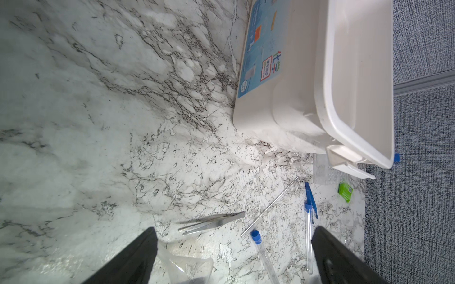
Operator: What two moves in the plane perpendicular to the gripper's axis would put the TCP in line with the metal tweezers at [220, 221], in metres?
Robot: Left 0.020 metres, down 0.128 metres
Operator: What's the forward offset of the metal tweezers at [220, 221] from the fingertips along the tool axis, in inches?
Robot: 4.6 inches
